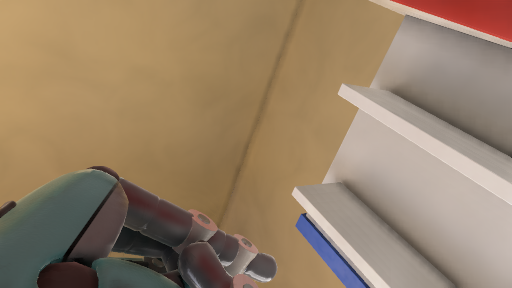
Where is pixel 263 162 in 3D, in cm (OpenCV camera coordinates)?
(5.7, 14.2, 255.3)

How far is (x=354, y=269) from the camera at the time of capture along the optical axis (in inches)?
32.88

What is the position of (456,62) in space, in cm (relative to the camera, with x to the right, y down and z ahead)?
(38.8, -15.8, 64.5)

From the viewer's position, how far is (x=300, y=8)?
2232 millimetres

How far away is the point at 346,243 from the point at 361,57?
1.419 metres

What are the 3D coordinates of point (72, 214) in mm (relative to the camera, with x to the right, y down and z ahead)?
(-34, 13, 62)

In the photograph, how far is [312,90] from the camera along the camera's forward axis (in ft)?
7.020

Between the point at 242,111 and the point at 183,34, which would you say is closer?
the point at 183,34

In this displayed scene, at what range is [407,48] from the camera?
0.725 m

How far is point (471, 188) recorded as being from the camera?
0.623 metres

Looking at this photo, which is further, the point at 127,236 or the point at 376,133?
the point at 376,133

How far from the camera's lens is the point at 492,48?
23.50 inches

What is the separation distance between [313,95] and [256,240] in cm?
123.0

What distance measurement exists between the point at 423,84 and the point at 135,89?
1.679 m

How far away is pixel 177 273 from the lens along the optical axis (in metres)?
0.088

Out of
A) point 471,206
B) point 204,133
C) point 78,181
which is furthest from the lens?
point 204,133

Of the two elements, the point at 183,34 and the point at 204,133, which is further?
the point at 204,133

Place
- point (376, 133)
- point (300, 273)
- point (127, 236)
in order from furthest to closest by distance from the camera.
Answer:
point (300, 273), point (376, 133), point (127, 236)

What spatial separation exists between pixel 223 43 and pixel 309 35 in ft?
1.835

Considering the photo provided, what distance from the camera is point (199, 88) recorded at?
2196 millimetres

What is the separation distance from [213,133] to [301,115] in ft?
2.200

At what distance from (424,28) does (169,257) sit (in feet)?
2.482

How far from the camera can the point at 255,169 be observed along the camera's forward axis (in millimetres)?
2637
